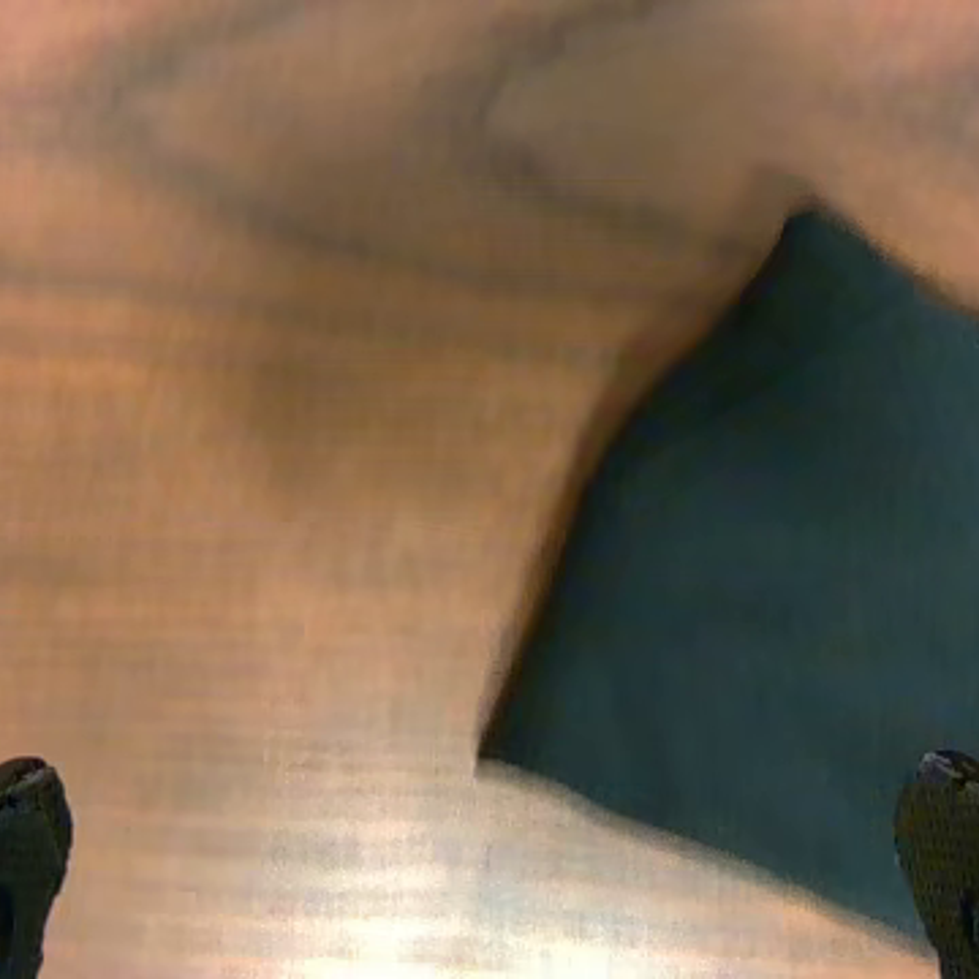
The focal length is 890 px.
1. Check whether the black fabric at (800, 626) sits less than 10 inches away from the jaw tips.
Yes.
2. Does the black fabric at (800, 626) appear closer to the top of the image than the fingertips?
Yes.
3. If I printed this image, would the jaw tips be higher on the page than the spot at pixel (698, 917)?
Yes.
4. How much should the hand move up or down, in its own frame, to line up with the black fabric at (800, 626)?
Down by 1.7 inches.
